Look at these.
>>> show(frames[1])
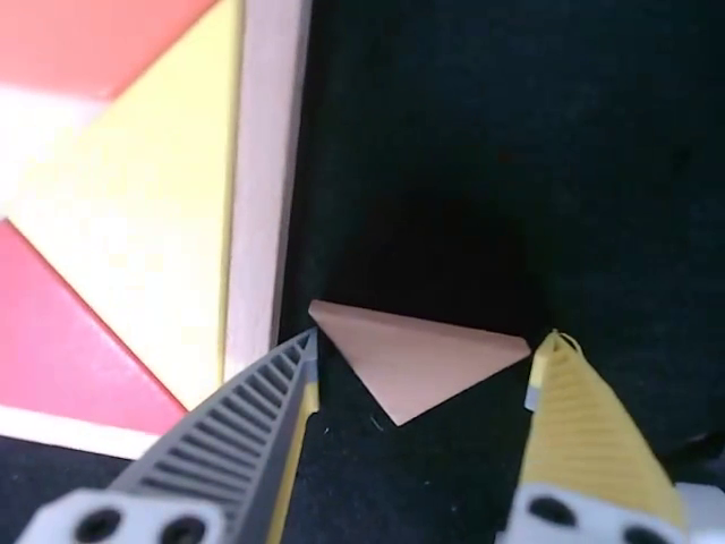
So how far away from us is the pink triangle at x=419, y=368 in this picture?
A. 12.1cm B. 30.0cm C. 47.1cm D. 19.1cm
A. 12.1cm
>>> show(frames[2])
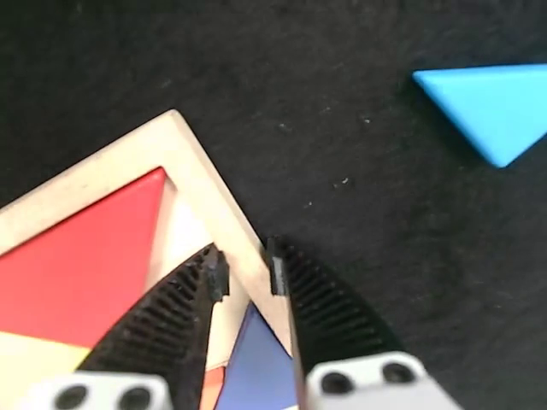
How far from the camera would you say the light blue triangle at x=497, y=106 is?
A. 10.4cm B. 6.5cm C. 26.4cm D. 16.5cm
A. 10.4cm
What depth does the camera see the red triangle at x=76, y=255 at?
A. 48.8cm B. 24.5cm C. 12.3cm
C. 12.3cm
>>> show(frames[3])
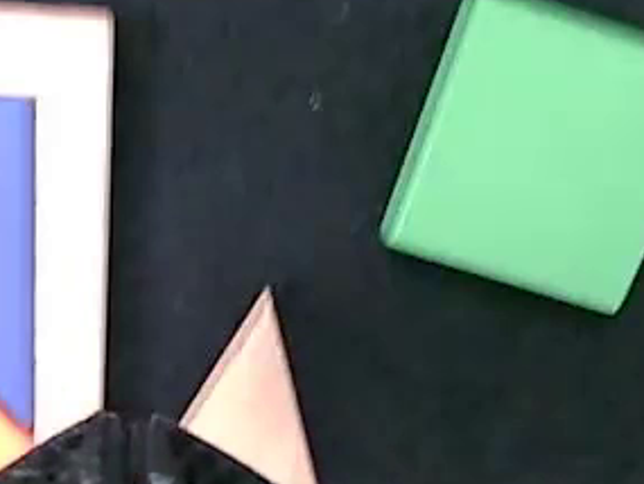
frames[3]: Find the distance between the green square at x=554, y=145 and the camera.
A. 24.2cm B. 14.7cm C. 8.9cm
B. 14.7cm
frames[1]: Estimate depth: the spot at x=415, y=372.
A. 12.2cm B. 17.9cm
A. 12.2cm
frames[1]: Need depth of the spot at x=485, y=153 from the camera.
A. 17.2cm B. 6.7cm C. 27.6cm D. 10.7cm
D. 10.7cm
